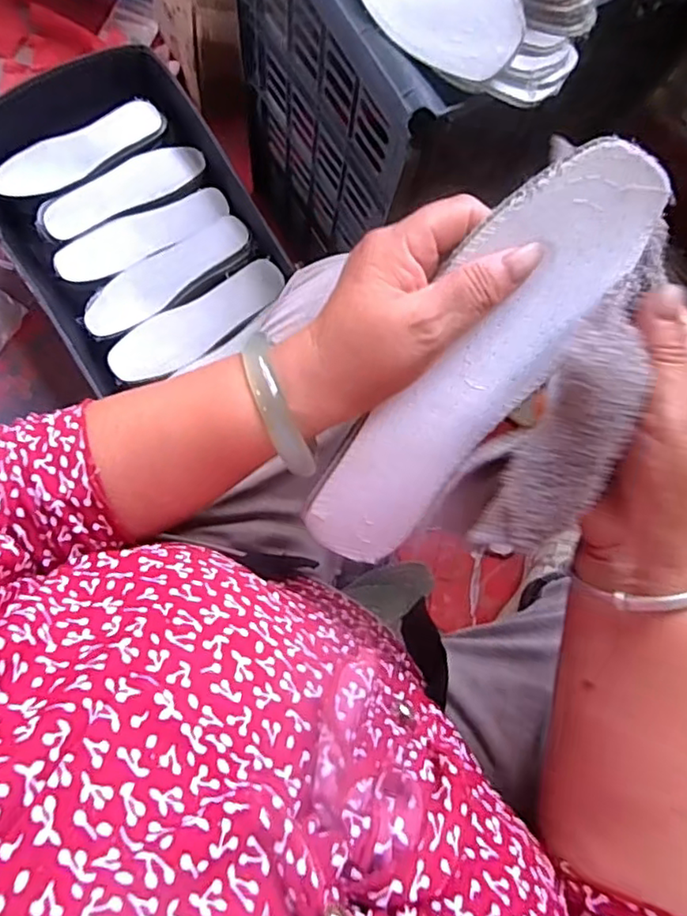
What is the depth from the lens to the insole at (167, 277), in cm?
76.8
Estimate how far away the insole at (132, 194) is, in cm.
80.3
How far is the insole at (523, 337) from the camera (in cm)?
28.8
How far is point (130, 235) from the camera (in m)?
0.783
